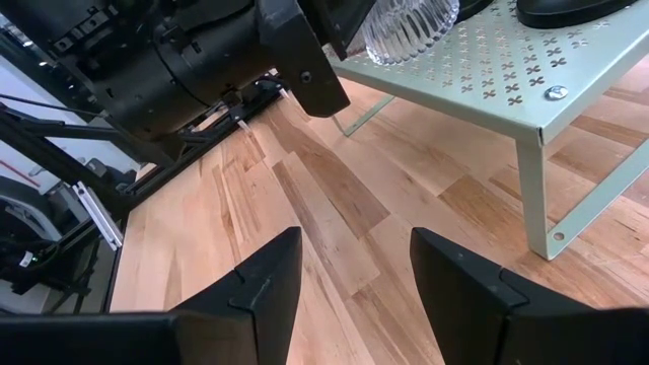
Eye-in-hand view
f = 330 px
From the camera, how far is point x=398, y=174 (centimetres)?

38.1 cm

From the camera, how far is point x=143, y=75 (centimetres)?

18.7 cm

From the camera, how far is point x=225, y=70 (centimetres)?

19.1 cm

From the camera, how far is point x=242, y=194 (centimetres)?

52.9 cm

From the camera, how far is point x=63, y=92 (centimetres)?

283.4 cm

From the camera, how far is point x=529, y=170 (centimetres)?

18.9 cm

